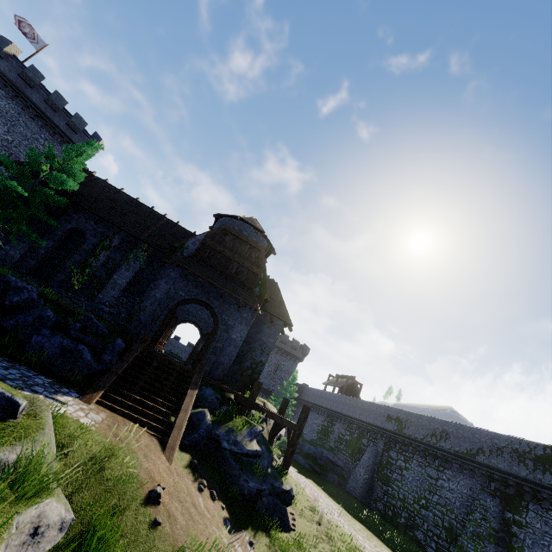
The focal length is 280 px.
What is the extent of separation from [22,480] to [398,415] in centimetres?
3533

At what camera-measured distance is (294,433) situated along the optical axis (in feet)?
46.8

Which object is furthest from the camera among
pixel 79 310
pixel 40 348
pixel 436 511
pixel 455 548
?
pixel 436 511

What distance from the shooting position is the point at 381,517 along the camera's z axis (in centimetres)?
2616

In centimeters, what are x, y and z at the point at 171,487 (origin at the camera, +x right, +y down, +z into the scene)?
(-282, 569, 742)

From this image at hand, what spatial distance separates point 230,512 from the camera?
9836 mm

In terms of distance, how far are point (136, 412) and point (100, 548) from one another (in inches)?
199

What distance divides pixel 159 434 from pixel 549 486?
25013mm

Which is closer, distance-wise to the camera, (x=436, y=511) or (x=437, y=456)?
(x=436, y=511)

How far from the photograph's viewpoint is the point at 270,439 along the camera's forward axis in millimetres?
16469

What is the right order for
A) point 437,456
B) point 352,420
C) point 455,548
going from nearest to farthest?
point 455,548 < point 437,456 < point 352,420

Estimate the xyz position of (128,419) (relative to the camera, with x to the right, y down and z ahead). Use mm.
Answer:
(-4844, 4703, 9039)

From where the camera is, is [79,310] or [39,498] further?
[79,310]

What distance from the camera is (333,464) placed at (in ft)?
109

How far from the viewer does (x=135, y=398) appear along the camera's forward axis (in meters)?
9.92

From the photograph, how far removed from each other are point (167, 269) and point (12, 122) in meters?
27.9

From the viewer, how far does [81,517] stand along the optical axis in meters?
5.23

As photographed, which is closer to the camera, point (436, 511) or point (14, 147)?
point (436, 511)

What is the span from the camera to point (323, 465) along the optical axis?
3291 cm

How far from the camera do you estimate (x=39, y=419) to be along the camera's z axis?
538 centimetres

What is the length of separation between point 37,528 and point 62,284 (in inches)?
654

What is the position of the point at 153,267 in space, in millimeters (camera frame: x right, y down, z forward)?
(-8567, -575, 19375)

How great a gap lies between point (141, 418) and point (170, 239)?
46.1 ft
